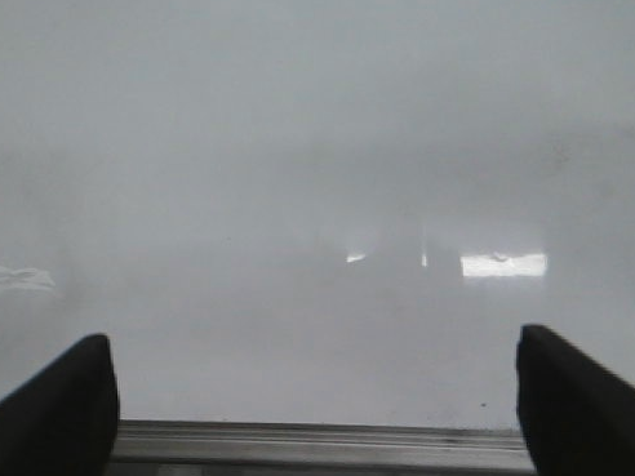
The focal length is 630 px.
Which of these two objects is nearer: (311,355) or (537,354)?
(537,354)

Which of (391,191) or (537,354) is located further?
(391,191)

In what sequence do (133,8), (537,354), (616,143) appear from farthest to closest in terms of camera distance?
1. (133,8)
2. (616,143)
3. (537,354)

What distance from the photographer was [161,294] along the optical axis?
1.057 feet

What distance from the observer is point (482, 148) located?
0.299 metres

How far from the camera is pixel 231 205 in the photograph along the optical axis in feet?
1.036

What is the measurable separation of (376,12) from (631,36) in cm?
11.8

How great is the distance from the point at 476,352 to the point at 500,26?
155 mm

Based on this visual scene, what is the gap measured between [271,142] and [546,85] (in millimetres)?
134

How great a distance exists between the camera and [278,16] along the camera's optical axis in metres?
0.308

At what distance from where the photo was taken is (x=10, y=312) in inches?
13.14

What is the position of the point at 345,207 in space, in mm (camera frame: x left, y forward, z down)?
(-14, 309, -15)

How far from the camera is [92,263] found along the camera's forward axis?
1.072 feet

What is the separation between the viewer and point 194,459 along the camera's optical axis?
0.319 metres

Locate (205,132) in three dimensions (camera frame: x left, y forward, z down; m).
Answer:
(0.056, 0.316, -0.053)

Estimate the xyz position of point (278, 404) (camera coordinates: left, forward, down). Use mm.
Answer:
(19, 316, 82)

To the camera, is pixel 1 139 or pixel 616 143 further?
pixel 1 139

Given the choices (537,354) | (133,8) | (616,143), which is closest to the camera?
(537,354)

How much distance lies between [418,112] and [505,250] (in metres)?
0.078

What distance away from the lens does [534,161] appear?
0.297m

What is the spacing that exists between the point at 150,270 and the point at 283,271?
68 millimetres

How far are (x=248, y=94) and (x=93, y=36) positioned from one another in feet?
0.284

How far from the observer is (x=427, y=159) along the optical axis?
30.3 centimetres
